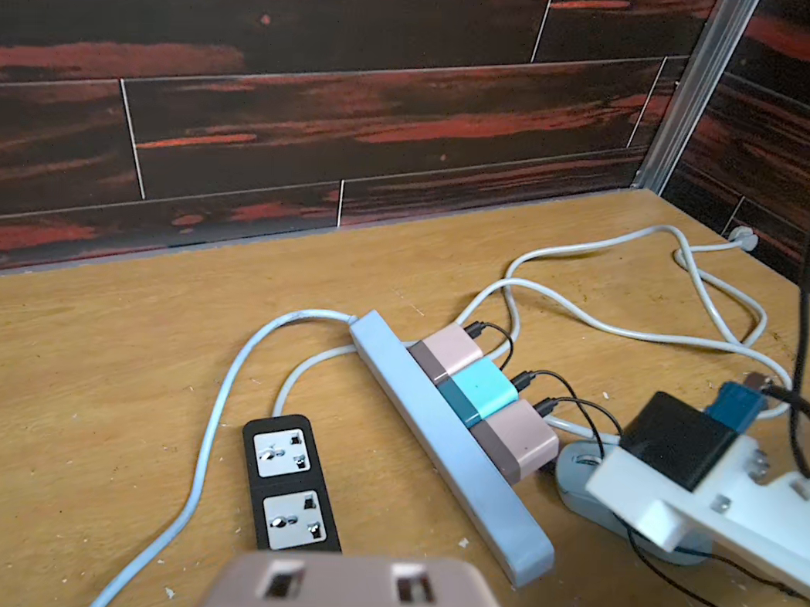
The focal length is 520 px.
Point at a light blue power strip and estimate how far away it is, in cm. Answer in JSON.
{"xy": [520, 544], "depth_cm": 30.0}
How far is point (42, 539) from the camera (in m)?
0.327
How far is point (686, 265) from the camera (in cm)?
61.3
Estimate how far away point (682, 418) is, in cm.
18.3
